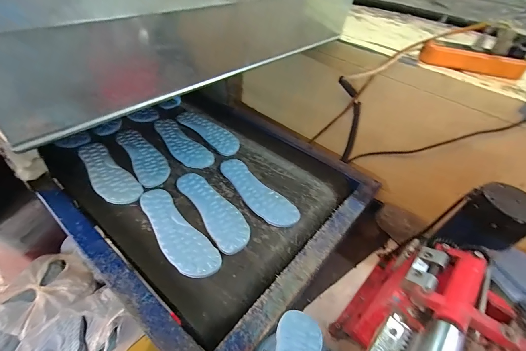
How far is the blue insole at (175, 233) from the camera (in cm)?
52.1
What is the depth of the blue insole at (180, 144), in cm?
71.5
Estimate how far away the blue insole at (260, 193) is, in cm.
61.5
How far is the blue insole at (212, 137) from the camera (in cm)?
75.8
